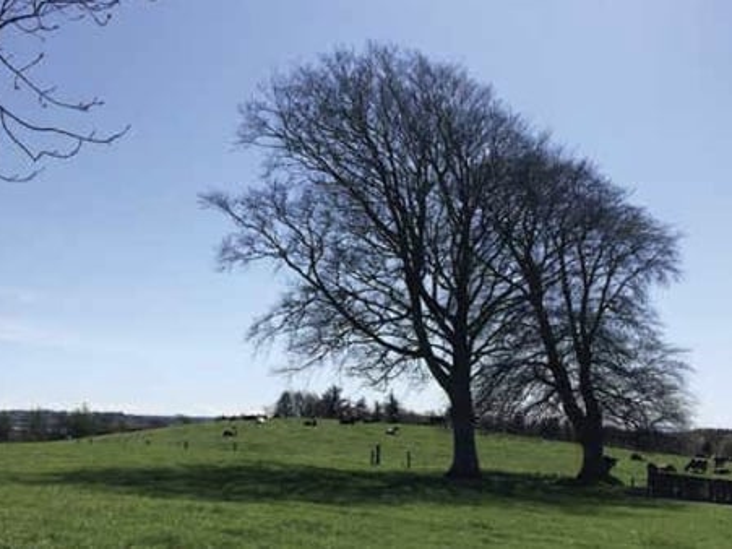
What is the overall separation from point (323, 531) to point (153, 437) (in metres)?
55.0

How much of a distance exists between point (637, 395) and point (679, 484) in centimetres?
448

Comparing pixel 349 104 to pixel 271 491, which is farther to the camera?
pixel 349 104

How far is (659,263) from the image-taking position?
1817 inches

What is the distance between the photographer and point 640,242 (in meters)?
45.6

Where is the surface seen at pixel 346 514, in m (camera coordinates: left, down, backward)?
(0.41, 5.09, -22.80)

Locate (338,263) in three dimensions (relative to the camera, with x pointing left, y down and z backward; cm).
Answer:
(106, -41, -4116)

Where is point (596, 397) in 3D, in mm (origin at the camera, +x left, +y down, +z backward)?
(-9947, 5286, -46229)

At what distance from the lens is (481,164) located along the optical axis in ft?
136

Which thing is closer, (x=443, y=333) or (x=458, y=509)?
(x=458, y=509)

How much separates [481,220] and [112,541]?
2910cm

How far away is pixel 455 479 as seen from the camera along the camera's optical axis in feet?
133

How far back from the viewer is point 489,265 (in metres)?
42.7

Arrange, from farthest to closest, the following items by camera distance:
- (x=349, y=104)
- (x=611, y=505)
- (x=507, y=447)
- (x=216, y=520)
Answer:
(x=507, y=447), (x=349, y=104), (x=611, y=505), (x=216, y=520)

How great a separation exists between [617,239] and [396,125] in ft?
36.1

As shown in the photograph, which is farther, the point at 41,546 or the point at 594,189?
the point at 594,189

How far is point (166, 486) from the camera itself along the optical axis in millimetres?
28028

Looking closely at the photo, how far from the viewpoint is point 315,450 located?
62.4m

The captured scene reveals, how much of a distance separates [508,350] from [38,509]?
2776cm

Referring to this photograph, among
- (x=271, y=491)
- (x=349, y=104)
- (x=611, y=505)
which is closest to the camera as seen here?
(x=271, y=491)

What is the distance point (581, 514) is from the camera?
98.2 feet

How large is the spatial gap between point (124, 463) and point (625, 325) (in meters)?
22.2

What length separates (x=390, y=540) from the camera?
59.6 feet
